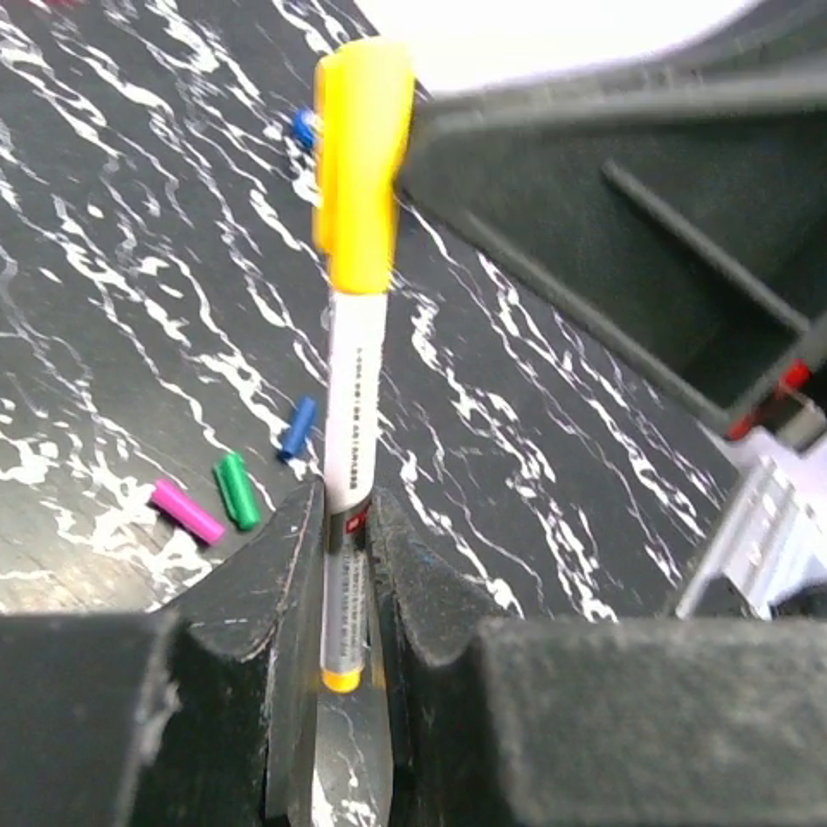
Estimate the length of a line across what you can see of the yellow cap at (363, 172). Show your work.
True span: about 4.0 cm
Endpoints: (362, 293), (365, 40)
Span in pixels = sqrt((365 - 362)^2 + (293 - 40)^2) = 253 px
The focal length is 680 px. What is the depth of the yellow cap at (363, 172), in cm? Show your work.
Depth = focal length * true span / span in pixels = 680 * 4.0 / 253 = 10.8 cm
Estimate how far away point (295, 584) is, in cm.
9.2
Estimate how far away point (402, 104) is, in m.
0.110
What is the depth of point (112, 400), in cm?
36.2
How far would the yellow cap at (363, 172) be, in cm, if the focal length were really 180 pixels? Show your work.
Depth = focal length * true span / span in pixels = 180 * 4.0 / 253 = 2.8 cm
